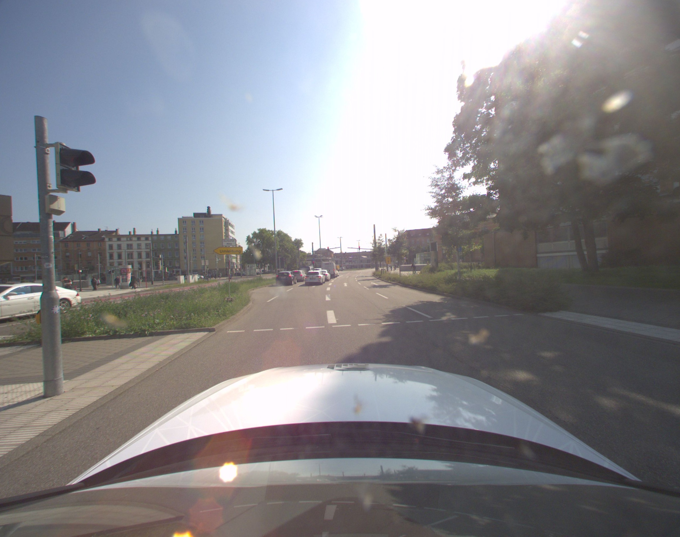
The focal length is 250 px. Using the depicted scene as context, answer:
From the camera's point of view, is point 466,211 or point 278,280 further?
point 278,280

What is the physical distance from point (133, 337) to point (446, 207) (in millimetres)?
12919

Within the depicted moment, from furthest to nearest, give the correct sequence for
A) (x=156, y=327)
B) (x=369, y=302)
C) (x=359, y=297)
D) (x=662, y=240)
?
(x=662, y=240) → (x=359, y=297) → (x=369, y=302) → (x=156, y=327)

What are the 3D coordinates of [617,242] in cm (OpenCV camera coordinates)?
(2322, -210, 2164)

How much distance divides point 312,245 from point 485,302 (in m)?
48.2

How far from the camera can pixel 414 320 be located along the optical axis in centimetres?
726

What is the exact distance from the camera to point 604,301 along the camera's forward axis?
8401 millimetres

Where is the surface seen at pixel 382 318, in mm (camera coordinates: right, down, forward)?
(1113, 1518, 7512)

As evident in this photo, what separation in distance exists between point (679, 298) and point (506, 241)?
81.4ft

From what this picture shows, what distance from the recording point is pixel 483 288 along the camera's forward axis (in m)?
10.5

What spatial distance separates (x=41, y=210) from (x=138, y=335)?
4005 mm

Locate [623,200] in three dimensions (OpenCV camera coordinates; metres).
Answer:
(11.09, -2.63, 10.13)

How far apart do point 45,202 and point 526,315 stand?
10.4 meters

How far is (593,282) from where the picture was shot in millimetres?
12671

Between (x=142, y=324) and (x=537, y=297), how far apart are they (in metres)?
11.4

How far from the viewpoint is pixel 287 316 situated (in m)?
8.48

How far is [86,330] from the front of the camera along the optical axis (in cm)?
625

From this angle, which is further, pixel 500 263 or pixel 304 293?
pixel 500 263

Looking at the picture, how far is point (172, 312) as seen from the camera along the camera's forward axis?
7319 mm

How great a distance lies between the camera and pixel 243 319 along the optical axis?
26.3ft

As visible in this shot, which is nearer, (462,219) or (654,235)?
(462,219)

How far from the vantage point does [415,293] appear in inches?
585

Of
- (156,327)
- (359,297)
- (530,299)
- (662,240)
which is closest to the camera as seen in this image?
(156,327)
